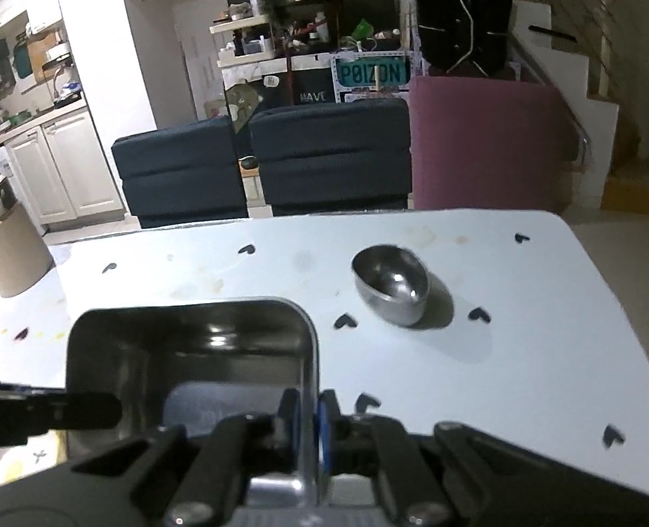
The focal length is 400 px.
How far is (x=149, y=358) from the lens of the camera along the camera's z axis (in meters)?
0.186

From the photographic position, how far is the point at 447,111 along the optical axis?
1659 mm

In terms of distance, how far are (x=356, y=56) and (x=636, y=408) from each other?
6.355 feet

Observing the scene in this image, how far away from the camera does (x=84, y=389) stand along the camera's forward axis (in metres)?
0.160

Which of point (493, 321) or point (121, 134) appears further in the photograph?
point (121, 134)

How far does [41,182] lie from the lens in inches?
93.68

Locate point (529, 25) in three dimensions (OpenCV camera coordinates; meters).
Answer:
(1.012, -1.218, 1.526)

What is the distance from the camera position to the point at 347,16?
196.5 centimetres

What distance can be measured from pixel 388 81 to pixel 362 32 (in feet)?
1.330

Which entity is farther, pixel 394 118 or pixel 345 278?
pixel 394 118

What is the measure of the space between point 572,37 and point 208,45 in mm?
2117

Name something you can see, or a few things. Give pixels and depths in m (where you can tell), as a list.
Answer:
- small round steel bowl (392, 286)
- canister (6, 242): 0.544 m

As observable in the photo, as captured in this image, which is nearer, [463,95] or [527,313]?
[527,313]

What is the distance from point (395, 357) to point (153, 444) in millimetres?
352

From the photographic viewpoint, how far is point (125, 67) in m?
1.874

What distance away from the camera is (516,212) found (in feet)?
2.039

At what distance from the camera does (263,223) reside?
66.5 centimetres

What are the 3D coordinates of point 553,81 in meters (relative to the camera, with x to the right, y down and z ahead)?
(1.197, -0.994, 1.679)
